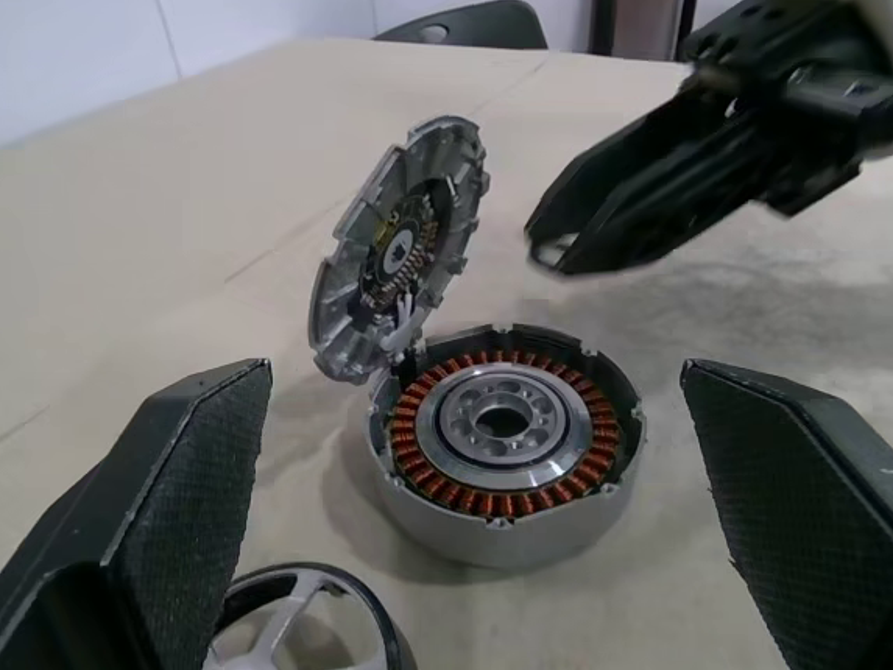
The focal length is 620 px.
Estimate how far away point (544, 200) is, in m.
0.203
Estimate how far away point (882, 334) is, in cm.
24.6
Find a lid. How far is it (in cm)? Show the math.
Pixel: (404, 231)
Edge pixels: (319, 367), (478, 129)
Apparent span = √((478 − 319)² + (367 − 129)²) = 286 px
True span ≈ 8.3 cm
Depth = focal length × true span ÷ apparent span = 620 × 8.3 ÷ 286 = 18.0 cm
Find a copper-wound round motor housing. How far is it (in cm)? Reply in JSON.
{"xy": [508, 429], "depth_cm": 20.3}
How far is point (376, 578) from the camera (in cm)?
17.9
